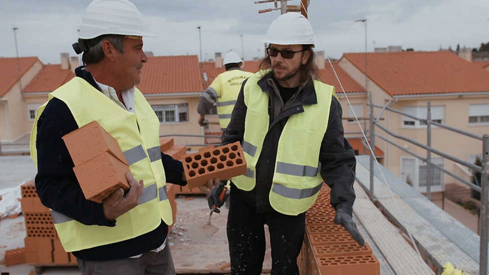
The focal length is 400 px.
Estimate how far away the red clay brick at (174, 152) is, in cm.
585.9
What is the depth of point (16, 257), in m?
4.184
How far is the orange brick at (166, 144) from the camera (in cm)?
593.6
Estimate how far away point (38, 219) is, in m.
4.082
